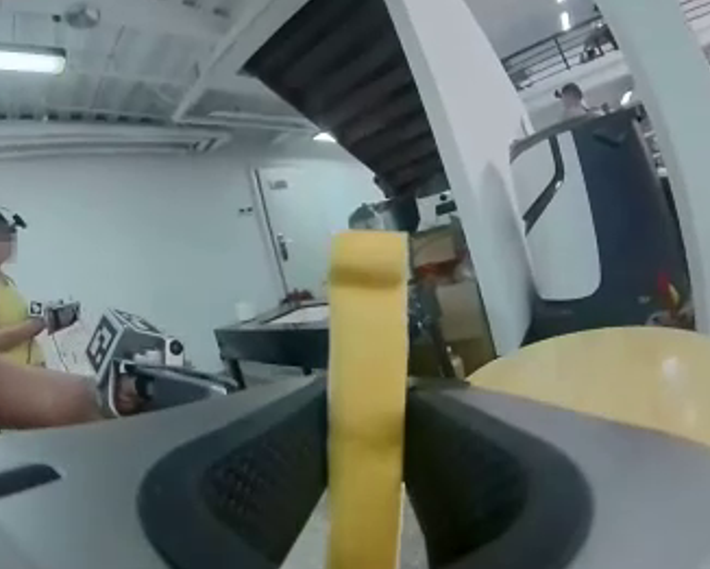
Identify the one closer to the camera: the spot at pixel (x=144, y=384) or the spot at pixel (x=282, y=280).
spot at pixel (x=144, y=384)

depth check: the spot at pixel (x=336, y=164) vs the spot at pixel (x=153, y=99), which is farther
spot at pixel (x=336, y=164)

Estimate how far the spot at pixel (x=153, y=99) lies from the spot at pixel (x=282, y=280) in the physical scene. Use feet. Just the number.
7.2

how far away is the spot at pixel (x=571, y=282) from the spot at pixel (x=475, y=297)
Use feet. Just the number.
1.3

